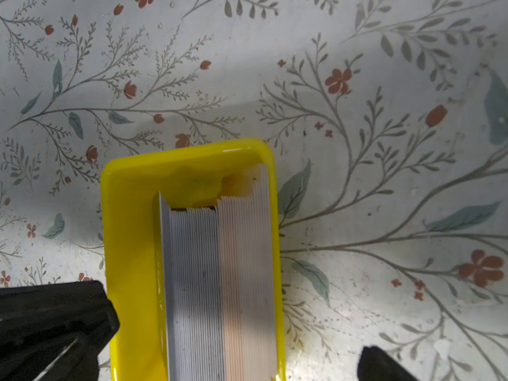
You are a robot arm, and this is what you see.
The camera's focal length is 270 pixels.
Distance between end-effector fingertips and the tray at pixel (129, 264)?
About 0.080 m from the tray at pixel (129, 264).
